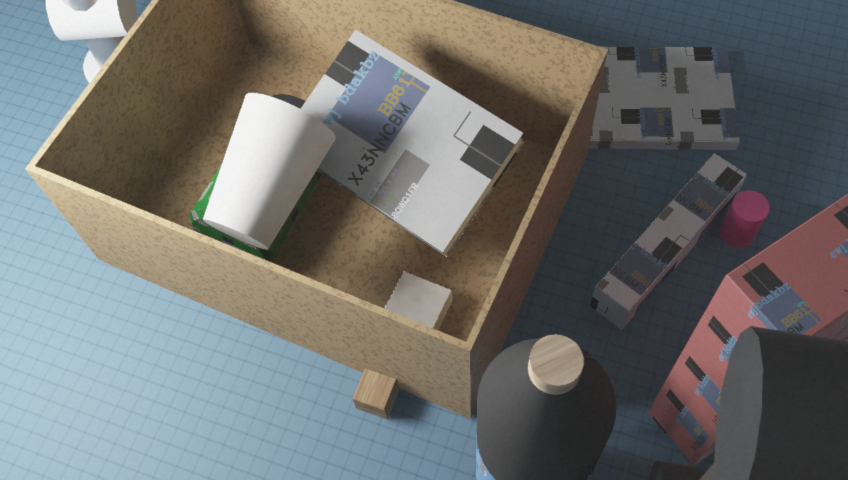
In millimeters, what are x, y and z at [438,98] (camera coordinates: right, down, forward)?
(13, -125, 811)

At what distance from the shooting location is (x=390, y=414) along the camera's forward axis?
0.824m

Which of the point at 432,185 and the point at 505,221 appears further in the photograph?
the point at 505,221

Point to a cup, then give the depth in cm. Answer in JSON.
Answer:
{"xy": [266, 169], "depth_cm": 74.0}

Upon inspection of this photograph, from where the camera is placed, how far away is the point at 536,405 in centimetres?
53.6

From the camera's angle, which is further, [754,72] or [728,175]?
[754,72]

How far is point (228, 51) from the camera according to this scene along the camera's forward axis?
38.97 inches

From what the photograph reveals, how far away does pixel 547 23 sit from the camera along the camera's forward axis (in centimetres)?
102.3

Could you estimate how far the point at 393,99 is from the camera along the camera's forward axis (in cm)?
81.7

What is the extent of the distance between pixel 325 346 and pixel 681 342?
325 mm

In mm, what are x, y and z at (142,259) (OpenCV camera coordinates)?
(-257, 18, 840)

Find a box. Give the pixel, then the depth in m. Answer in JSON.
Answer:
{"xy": [667, 241], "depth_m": 0.841}

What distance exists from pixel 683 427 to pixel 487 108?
0.369 metres

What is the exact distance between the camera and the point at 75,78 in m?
1.018

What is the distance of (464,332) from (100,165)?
37.0cm

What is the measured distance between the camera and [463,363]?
27.48 inches

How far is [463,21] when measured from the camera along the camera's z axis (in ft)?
2.733

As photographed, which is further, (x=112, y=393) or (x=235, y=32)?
(x=235, y=32)

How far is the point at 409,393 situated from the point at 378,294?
10.2 cm
